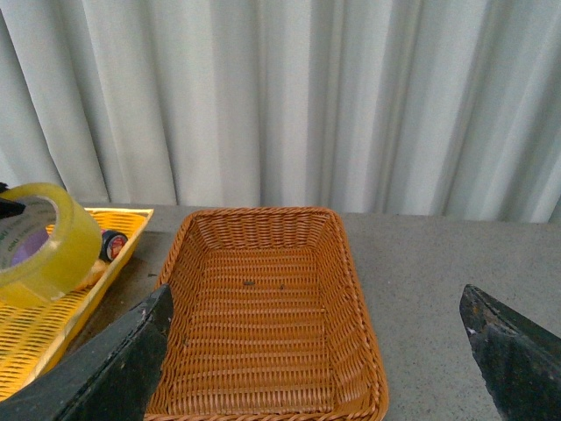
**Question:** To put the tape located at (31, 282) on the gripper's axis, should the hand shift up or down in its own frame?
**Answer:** Down

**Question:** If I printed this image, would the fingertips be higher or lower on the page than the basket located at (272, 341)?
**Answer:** Higher

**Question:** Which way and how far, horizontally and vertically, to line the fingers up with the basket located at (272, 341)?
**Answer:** Left: 1.9 cm, down: 26.4 cm

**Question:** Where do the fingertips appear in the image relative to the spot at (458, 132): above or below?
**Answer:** Below

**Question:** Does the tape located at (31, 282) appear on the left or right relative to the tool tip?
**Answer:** Left

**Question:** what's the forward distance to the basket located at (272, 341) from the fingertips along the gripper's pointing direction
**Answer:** 20.3 cm

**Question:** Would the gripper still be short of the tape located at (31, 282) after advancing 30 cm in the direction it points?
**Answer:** No

